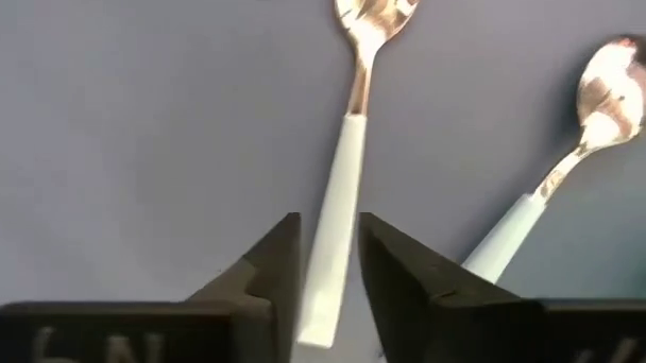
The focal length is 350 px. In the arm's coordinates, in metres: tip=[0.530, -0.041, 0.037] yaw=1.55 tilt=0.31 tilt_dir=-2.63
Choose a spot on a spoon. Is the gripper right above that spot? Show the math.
Spoon: pixel (340, 179)
Spot straight below the gripper: (341, 215)
Error right in the image: about -0.001 m
Error up in the image: about 0.013 m
Image right, in the arm's axes = (cos(yaw), sin(yaw)) = (cos(1.55), sin(1.55)) = (0.021, 1.000)
Image up, in the arm's axes = (-sin(yaw), cos(yaw)) = (-1.000, 0.021)
Move = error right * image right + error up * image up = -0.001 * (0.021, 1.000) + 0.013 * (-1.000, 0.021) = (-0.013, -0.001) m
Goal = tip + move = (0.530, -0.041) + (-0.013, -0.001) = (0.517, -0.042) m
Distance to move = sqrt((-0.013)^2 + (-0.001)^2) = 0.013 m
Lined up (within 0.02 m)? 0.013 < 0.02, so yes
